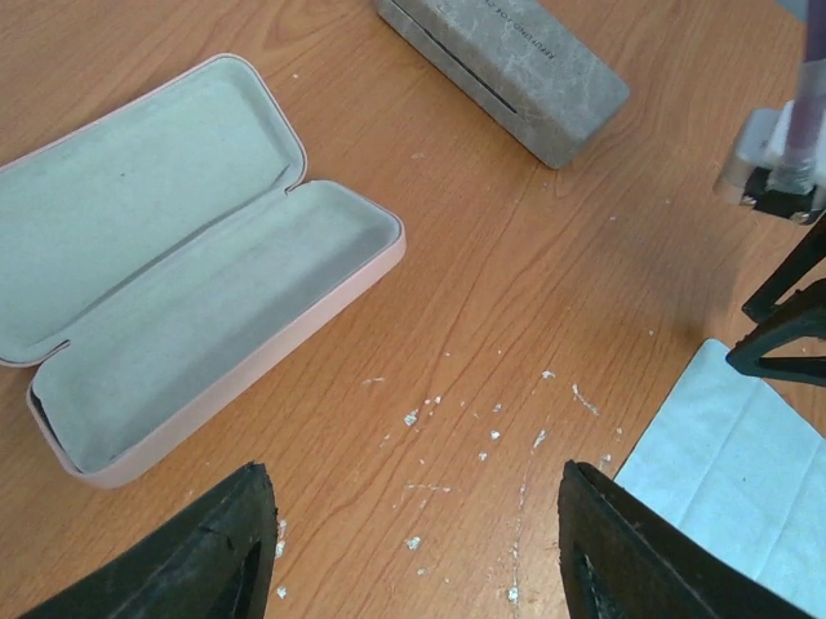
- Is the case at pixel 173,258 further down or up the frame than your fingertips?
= up
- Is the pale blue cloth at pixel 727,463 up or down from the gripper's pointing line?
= down
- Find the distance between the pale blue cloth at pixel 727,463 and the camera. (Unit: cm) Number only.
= 27.8
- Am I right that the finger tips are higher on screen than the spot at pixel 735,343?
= no
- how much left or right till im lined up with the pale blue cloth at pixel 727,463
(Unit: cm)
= 17.4 right
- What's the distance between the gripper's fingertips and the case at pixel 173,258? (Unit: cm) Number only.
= 18.6
